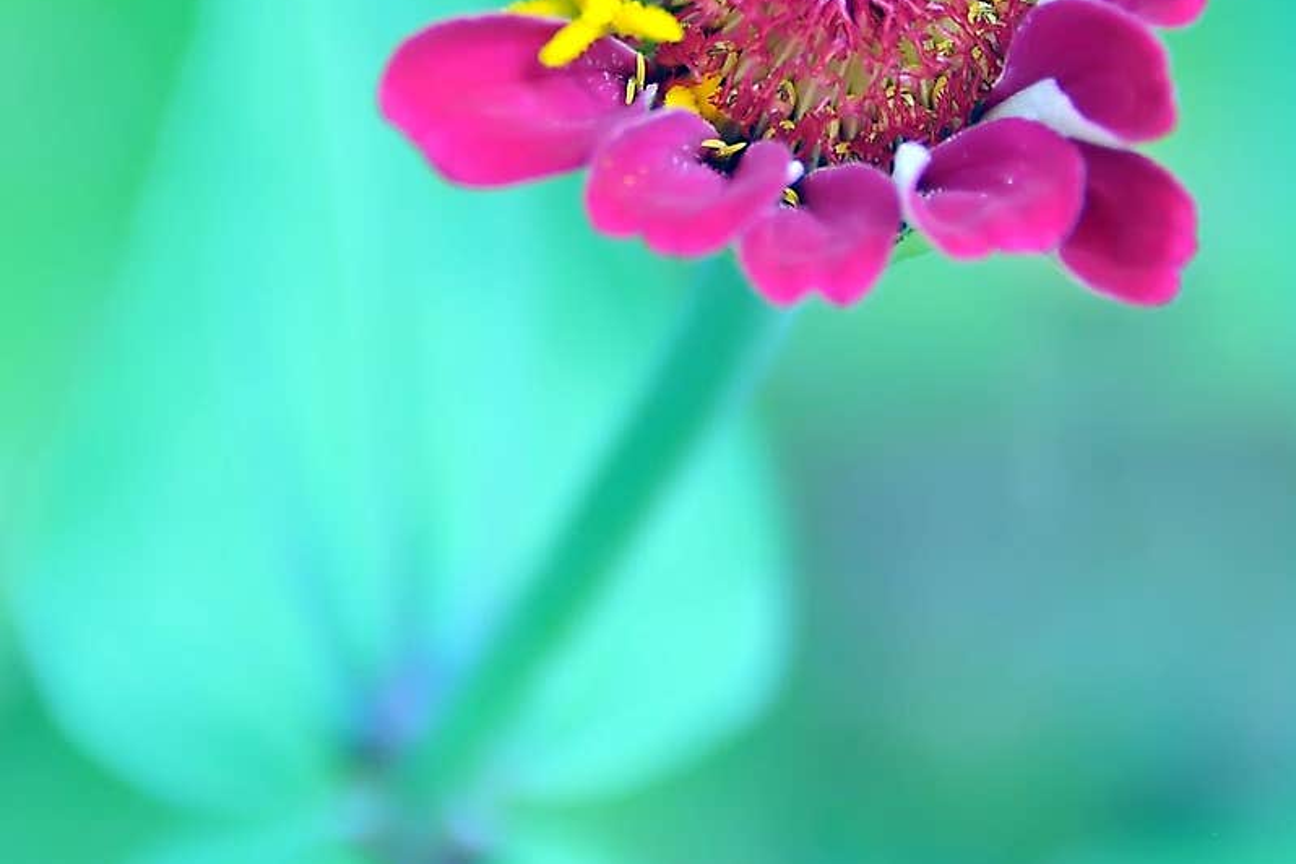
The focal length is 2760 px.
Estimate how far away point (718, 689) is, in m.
0.21
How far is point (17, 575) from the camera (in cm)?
20.7
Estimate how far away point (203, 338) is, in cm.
20.5
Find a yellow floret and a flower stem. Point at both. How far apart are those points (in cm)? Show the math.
Yellow floret: pixel (601, 5), depth ~ 13.3 cm
Flower stem: pixel (606, 512), depth ~ 15.4 cm
Offset in the image plane ~ 2.8 cm
Depth offset = 15.4 - 13.3 = 2.1 cm
Straight-line distance = sqrt(offset in the image plane**2 + depth offset**2) = sqrt(2.8**2 + 2.1**2) = 3.5 cm
